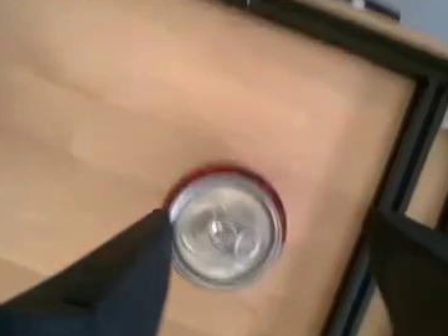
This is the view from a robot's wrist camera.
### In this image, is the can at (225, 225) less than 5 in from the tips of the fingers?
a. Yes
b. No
a

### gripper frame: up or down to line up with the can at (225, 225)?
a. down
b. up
a

